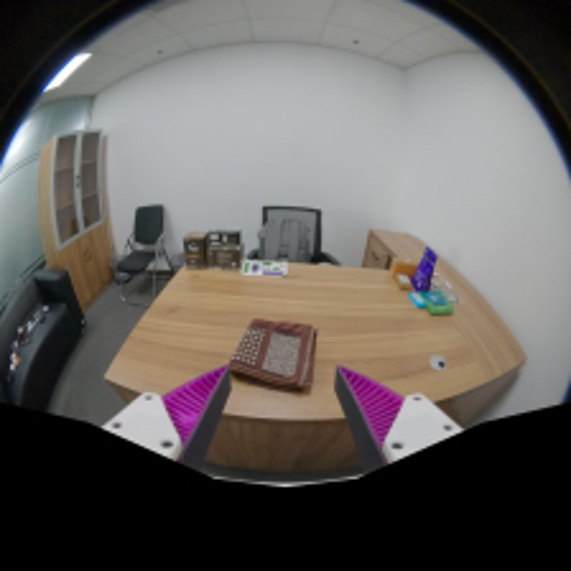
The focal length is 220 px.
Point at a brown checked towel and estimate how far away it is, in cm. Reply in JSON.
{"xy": [279, 353], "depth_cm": 51.1}
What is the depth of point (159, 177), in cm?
170.2
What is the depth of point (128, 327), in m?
1.509
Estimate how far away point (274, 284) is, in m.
0.852
